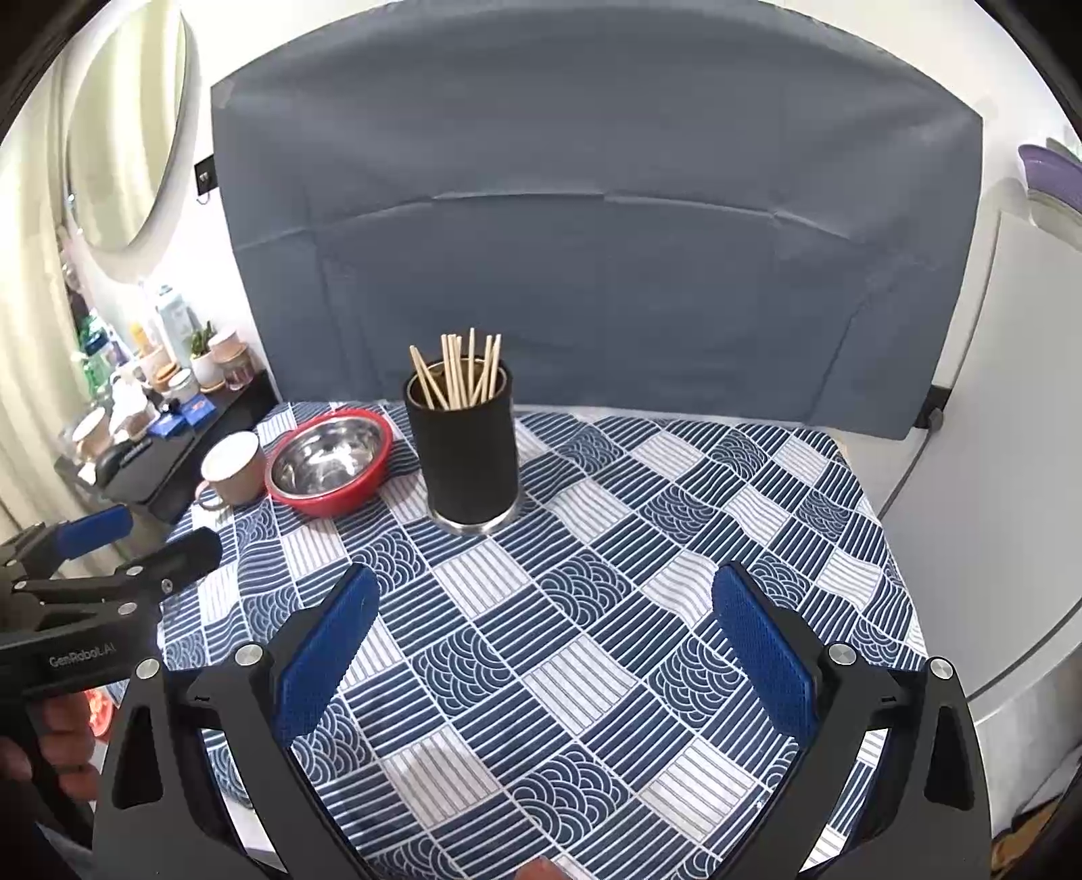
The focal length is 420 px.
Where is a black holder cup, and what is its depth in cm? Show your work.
Location: (467, 450)
Edge pixels: (419, 457), (515, 444)
Size in pixels = sqrt((515 - 419)**2 + (457 - 444)**2) = 97 px
Physical size ~ 9.8 cm
Distance from the camera = focal length * physical size / size in pixels = 420 * 9.8 / 97 = 42.4 cm
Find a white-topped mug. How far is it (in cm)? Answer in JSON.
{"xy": [234, 466], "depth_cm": 45.3}
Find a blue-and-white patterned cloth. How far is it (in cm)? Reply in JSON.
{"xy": [542, 692], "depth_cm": 31.9}
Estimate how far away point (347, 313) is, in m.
0.56
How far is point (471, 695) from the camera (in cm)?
31.6
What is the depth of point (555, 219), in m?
0.44
